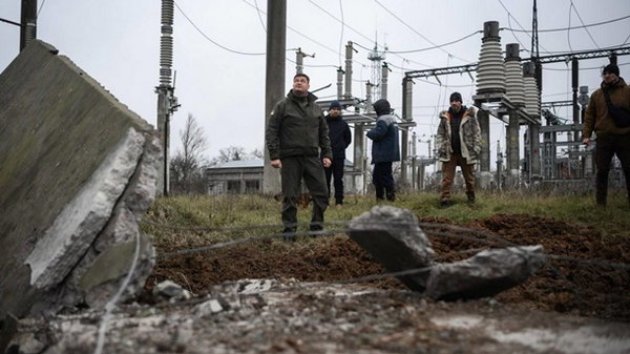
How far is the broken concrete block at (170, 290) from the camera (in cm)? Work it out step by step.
Opposite edges: (155, 285), (183, 295)
Physical size ≈ 18.2 cm
Size in pixels = √((183 - 155)² + (295 - 285)²) = 30 px
Focal length ≈ 600 px
Depth = focal length × physical size / size in pixels = 600 × 18.2 / 30 = 364.0 cm
